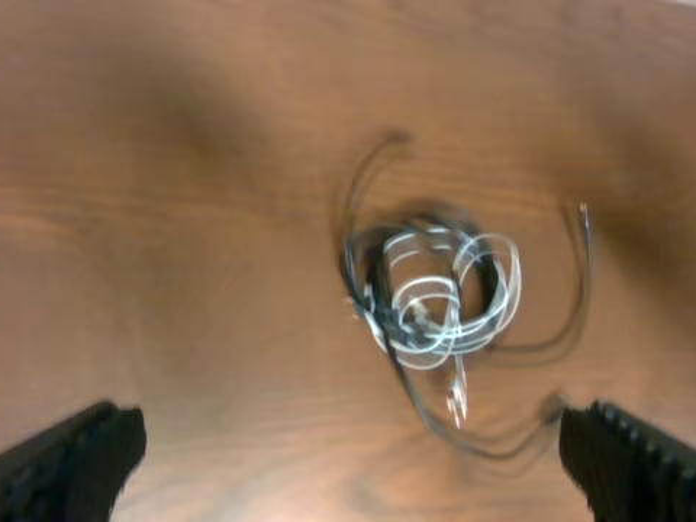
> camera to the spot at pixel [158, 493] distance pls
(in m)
Approximately 0.329 m.
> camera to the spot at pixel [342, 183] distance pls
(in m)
Approximately 0.427 m.
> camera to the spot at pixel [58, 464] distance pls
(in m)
Approximately 0.076 m.
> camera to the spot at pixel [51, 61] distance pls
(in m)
Approximately 0.366 m.
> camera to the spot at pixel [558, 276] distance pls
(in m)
Approximately 0.487 m.
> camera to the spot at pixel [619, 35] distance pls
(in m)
Approximately 0.608 m.
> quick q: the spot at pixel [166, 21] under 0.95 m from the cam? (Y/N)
Y
